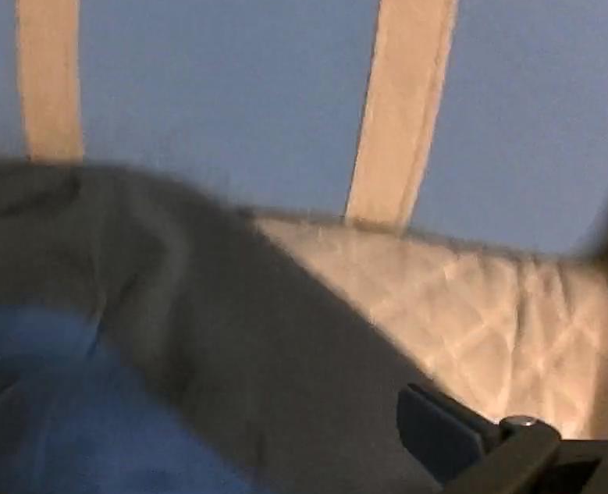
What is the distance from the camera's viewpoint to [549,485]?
81 mm

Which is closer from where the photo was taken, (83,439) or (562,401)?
(83,439)

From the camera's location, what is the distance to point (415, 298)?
36.5cm

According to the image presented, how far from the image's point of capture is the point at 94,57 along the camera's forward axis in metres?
0.341

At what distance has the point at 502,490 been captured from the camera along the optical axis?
0.071 meters

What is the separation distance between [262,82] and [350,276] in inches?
5.17

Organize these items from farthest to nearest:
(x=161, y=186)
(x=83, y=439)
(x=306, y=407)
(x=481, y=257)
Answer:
1. (x=481, y=257)
2. (x=161, y=186)
3. (x=306, y=407)
4. (x=83, y=439)

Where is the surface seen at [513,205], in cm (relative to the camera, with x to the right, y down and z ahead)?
(14.6, -2.8, 38.4)

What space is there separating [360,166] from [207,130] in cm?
10.2

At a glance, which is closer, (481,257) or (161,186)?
(161,186)

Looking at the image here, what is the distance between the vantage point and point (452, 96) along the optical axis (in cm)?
34.0

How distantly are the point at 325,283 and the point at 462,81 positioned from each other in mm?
147

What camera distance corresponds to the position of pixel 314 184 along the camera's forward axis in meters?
0.388

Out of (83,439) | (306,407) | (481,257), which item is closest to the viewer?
(83,439)

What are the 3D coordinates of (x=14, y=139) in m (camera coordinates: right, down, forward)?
(-0.209, -0.080, 0.383)

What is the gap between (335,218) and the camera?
0.404 metres

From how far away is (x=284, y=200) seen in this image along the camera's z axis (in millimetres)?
399

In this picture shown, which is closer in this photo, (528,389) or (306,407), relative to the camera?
(306,407)

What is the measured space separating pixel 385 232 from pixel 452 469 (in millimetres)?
308

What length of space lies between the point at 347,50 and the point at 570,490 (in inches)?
11.51

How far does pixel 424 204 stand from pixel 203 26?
0.185m

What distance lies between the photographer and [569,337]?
14.38 inches

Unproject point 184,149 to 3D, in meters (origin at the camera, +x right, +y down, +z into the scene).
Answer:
(-0.078, -0.065, 0.378)
